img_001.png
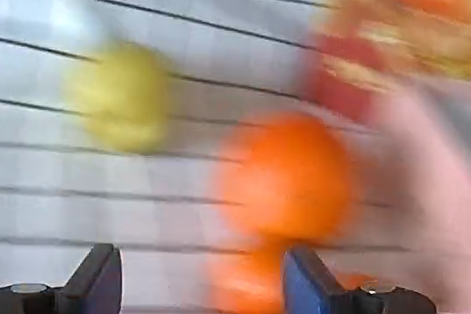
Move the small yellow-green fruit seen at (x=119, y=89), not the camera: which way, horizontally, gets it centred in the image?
right
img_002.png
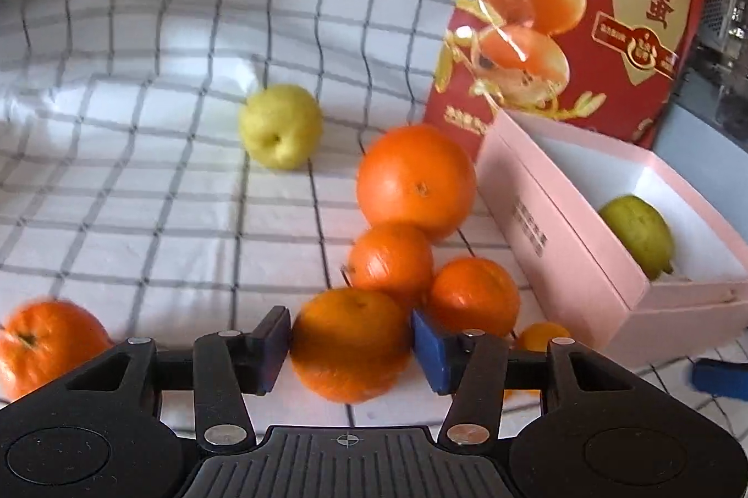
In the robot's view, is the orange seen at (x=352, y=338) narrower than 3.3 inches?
yes
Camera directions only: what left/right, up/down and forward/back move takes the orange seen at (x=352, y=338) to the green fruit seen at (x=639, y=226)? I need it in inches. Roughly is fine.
8 inches to the right; 1 inch up; 4 inches forward
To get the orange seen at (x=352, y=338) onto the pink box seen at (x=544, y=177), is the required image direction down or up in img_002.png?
up
